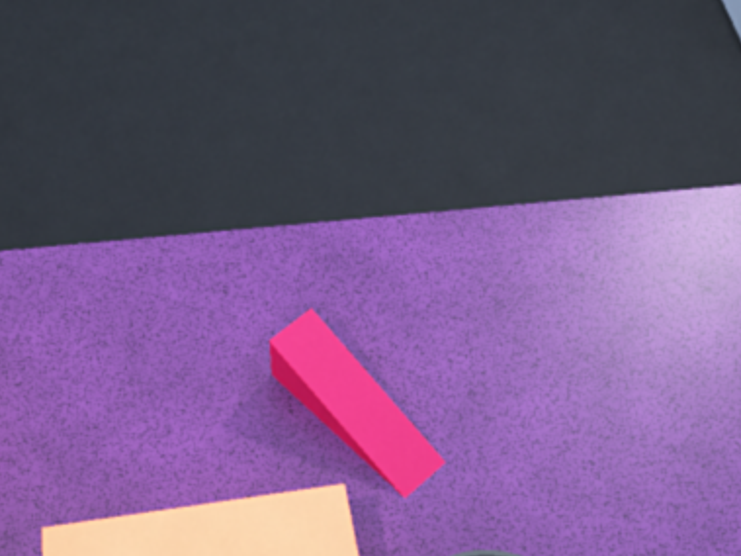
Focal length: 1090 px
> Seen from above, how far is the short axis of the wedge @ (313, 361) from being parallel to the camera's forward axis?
45 deg
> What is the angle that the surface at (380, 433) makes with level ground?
18 deg
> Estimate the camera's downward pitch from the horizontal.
53 deg
